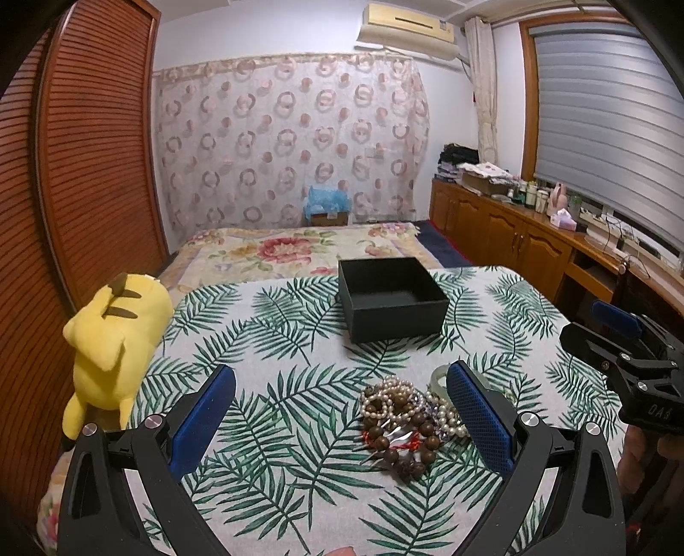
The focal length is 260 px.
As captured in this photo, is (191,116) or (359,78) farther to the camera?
(359,78)

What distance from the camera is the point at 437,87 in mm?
1708

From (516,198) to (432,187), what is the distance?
87.5cm

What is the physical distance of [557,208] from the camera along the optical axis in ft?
3.82

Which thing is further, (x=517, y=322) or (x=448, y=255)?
(x=448, y=255)

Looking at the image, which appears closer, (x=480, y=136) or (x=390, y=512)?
(x=390, y=512)

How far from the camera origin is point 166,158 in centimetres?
161.3

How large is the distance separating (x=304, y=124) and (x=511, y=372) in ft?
7.00

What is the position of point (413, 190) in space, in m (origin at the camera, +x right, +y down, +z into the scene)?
(0.634, -0.894, 2.164)

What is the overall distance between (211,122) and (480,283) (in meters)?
2.16

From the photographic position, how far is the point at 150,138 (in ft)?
2.84

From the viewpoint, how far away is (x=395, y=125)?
1.86m

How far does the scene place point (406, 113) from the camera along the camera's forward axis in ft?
5.95

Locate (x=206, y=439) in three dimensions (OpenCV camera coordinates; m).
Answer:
(-0.049, 0.054, 0.075)

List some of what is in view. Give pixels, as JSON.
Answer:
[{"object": "yellow plush toy", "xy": [111, 338]}]

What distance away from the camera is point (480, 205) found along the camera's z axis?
162.8cm

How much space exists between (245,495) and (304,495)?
5.2cm

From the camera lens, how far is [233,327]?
352 mm
